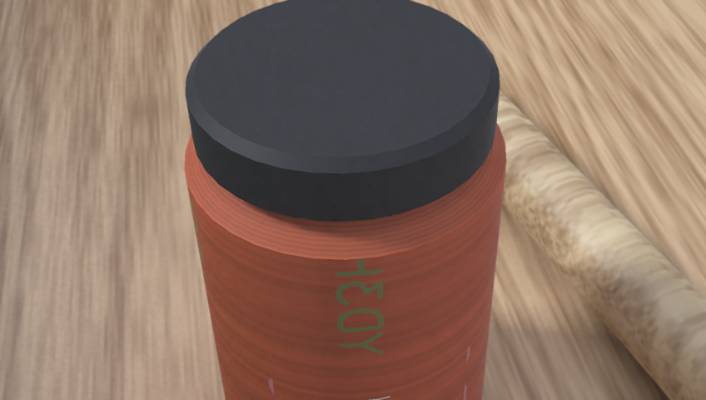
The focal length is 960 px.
true distance the spot at pixel (695, 166) to the jar at pixel (347, 200) = 0.204 meters
true distance the spot at pixel (11, 287) to the spot at pixel (269, 282) = 0.146 meters
true distance the spot at pixel (699, 355) to the spot at pixel (560, 164) = 0.078 meters
true distance the spot at pixel (285, 288) to the spot at pixel (292, 371) = 0.025 meters
